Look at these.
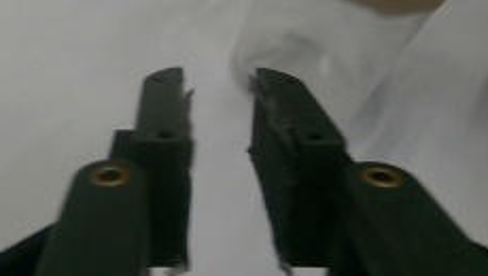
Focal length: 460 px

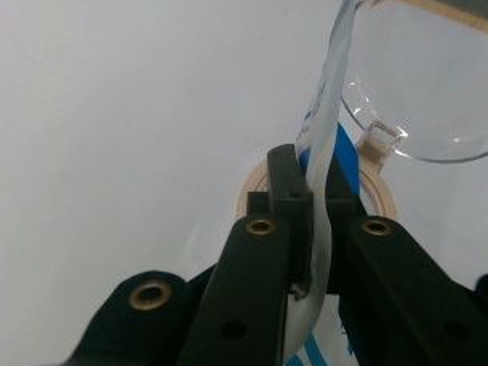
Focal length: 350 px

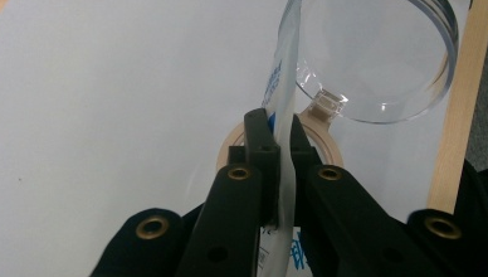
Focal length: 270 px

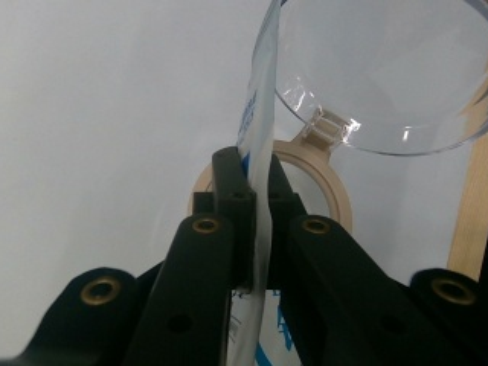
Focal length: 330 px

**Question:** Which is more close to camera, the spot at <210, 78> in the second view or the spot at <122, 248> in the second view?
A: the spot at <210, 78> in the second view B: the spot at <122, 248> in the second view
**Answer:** B

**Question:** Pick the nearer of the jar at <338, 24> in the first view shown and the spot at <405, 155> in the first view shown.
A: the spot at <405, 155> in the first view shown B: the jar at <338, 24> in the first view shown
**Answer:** B

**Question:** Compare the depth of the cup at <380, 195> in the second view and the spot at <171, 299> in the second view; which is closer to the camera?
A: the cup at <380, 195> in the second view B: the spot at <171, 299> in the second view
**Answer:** B

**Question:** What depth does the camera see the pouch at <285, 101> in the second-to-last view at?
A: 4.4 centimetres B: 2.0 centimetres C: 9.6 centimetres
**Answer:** C

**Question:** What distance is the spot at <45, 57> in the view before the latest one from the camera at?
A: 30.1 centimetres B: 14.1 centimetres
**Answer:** A

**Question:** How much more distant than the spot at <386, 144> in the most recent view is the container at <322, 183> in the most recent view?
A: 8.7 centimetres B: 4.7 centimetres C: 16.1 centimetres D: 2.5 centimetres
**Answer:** D

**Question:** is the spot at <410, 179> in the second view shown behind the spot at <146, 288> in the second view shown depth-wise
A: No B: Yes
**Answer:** B

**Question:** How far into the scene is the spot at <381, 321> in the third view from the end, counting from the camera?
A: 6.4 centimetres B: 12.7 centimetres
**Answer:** A

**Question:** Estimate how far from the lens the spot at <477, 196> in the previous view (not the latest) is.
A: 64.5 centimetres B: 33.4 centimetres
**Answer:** B

